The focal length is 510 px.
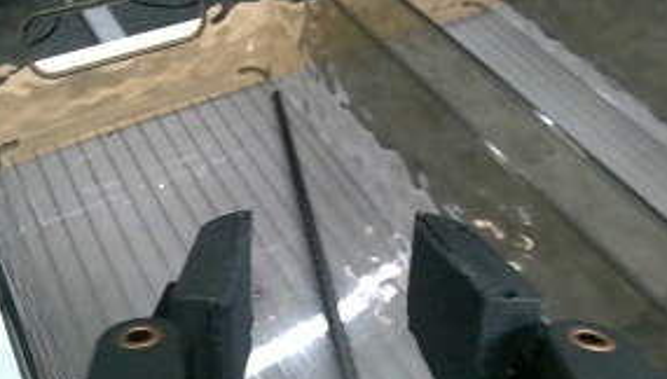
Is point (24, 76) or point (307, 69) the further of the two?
point (307, 69)

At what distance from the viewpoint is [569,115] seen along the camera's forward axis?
12.48 inches

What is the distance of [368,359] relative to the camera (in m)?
0.200

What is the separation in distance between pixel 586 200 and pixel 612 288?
0.039 meters

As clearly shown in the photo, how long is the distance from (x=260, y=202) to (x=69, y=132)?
0.102 metres

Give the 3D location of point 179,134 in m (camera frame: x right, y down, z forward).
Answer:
(-0.079, -0.028, 0.256)

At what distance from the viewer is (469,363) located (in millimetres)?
78

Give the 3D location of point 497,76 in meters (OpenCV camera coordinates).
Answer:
(0.061, -0.042, 0.200)

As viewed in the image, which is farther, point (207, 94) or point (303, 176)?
point (207, 94)

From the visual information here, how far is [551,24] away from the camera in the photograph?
35.4cm

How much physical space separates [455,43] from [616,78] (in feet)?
0.569

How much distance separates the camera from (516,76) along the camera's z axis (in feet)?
1.098

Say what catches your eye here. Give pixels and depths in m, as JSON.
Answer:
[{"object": "thin black stick", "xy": [293, 157], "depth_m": 0.257}]

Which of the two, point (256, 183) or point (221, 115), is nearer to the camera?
point (256, 183)

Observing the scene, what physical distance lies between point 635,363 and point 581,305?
0.371ft

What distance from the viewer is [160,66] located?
255mm

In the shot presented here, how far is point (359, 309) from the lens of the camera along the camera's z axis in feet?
0.697

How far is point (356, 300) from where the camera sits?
0.215 metres
